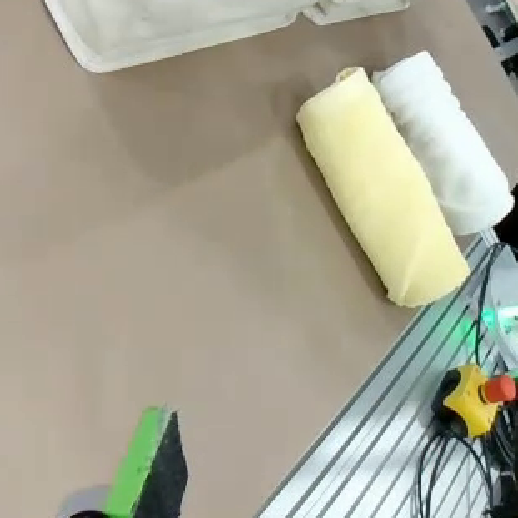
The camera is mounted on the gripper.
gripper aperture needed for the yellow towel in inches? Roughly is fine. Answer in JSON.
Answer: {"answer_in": 3}
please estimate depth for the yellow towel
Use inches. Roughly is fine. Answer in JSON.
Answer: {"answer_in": 20}
